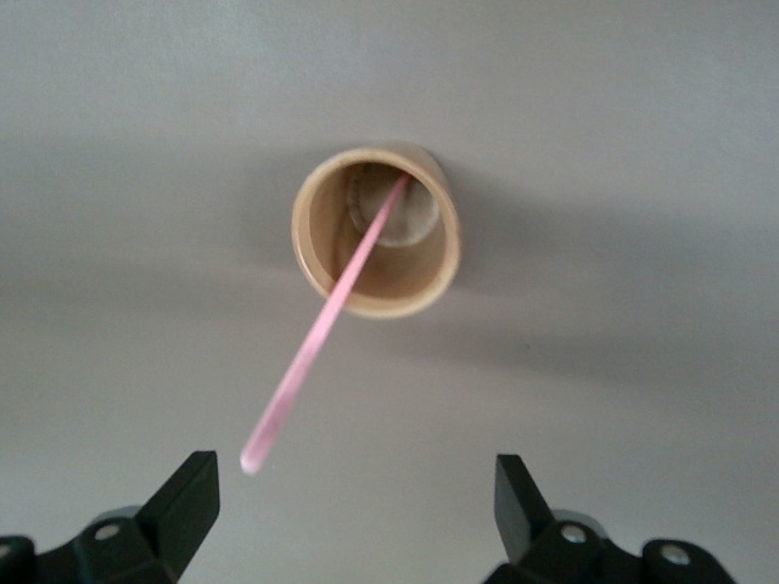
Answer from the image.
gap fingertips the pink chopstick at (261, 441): 43 mm
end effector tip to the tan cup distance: 141 mm
